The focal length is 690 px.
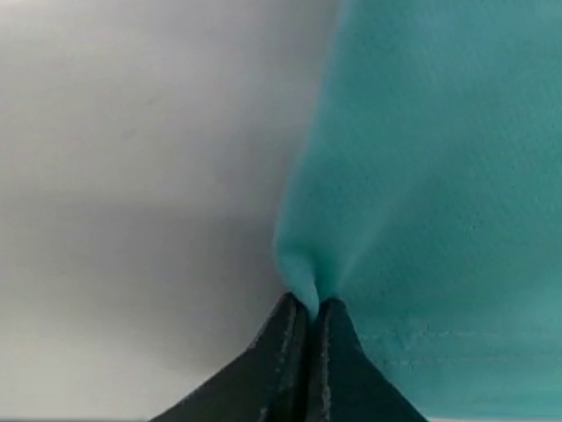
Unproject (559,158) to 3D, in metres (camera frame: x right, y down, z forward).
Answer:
(0.058, -0.011, 0.138)

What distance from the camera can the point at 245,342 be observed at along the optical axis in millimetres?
161

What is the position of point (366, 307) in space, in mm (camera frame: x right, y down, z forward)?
(19, 21, 151)

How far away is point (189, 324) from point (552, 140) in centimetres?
8.8

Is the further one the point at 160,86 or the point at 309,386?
the point at 160,86

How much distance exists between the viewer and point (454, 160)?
136 millimetres

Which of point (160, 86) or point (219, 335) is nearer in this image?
point (160, 86)

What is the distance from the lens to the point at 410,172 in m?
0.136

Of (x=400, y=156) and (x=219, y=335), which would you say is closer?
(x=400, y=156)

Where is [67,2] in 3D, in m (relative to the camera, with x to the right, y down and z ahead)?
(-0.035, -0.035, 0.118)

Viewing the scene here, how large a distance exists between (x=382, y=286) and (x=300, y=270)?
0.065 ft

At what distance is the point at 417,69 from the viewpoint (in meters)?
0.127

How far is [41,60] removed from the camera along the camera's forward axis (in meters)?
0.122

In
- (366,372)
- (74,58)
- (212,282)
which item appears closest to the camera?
(366,372)

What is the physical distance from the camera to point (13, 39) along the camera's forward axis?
0.120 m

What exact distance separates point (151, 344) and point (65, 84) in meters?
0.062

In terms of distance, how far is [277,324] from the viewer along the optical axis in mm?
123

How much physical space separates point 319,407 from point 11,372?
9.4 centimetres

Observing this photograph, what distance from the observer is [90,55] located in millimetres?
123

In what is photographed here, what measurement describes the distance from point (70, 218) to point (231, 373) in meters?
0.057

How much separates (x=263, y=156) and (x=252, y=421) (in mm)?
66

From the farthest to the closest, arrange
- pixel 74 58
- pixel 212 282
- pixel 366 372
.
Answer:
1. pixel 212 282
2. pixel 74 58
3. pixel 366 372

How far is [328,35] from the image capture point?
0.126 metres
